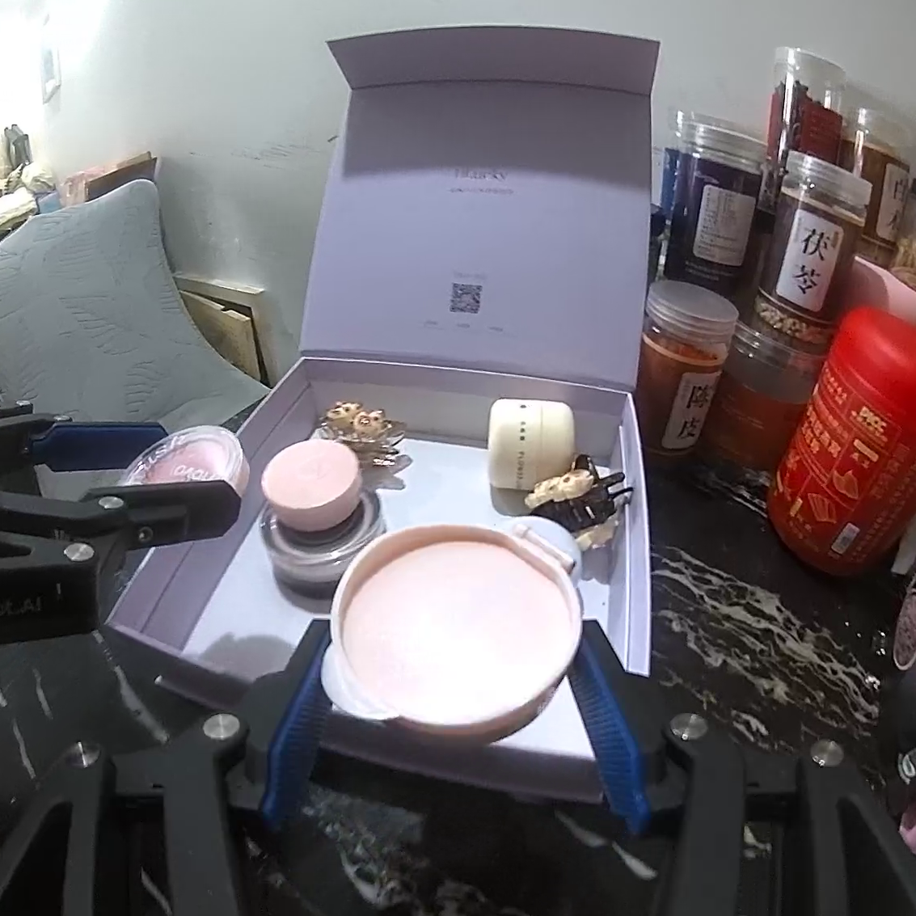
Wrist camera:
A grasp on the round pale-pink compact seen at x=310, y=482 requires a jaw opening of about five centimetres.
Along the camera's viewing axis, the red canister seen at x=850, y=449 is twenty-one centimetres out.
